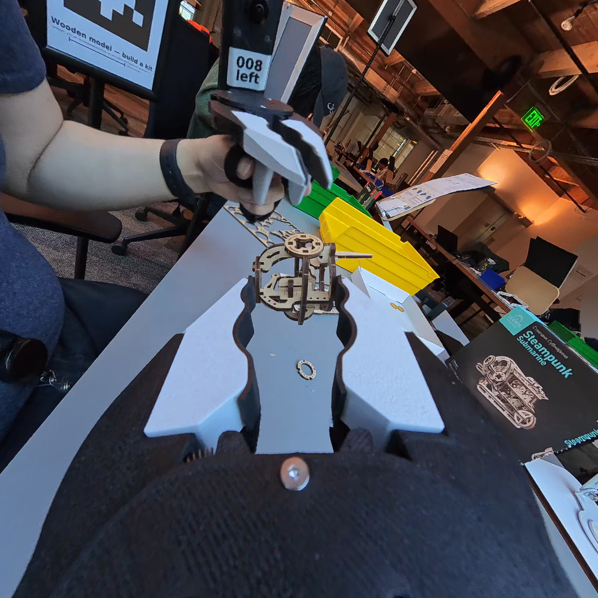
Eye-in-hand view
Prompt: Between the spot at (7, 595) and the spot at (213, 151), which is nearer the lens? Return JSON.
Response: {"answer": "spot at (7, 595)"}

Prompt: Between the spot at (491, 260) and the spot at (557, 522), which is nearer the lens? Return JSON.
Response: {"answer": "spot at (557, 522)"}

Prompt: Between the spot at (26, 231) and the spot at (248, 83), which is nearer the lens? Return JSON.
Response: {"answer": "spot at (248, 83)"}

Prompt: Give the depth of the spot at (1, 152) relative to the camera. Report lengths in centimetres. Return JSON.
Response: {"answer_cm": 19.4}

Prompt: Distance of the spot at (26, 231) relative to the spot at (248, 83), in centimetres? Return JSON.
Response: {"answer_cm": 139.1}

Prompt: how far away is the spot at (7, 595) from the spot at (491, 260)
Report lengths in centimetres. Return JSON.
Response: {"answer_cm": 329.7}

